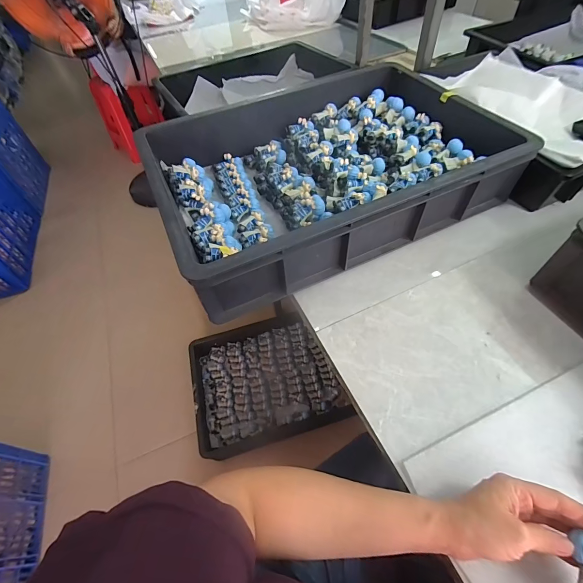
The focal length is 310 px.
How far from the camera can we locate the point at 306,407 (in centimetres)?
106.9

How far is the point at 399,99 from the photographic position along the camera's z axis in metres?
0.669

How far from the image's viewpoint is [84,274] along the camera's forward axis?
66.17 inches

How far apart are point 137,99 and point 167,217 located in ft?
6.964

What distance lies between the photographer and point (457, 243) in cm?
53.1

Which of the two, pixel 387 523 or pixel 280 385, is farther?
pixel 280 385

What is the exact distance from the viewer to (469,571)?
28.7cm

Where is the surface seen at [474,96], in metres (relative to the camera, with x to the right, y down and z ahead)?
(0.352, -0.374, 0.589)

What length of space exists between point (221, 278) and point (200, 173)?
28.5 cm

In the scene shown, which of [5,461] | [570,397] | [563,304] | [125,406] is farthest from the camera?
[125,406]

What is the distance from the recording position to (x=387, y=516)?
27.7cm

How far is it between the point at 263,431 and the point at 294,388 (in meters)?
0.176

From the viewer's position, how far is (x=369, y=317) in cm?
45.7

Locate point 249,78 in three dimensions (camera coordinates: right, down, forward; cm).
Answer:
(-12.6, -64.0, 92.1)

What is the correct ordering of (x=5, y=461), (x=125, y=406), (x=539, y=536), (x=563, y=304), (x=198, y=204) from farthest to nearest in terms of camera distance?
1. (x=125, y=406)
2. (x=5, y=461)
3. (x=198, y=204)
4. (x=563, y=304)
5. (x=539, y=536)

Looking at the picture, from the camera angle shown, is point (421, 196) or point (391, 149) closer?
point (421, 196)

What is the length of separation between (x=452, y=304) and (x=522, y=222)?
0.773 ft

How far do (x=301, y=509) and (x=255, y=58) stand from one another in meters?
1.108

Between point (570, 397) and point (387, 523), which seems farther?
point (570, 397)

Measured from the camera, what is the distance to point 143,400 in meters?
1.190

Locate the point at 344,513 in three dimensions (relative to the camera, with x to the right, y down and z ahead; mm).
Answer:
(49, 205, 284)

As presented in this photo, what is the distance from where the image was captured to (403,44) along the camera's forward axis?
113.2cm

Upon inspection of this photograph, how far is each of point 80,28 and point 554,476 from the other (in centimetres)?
214.9
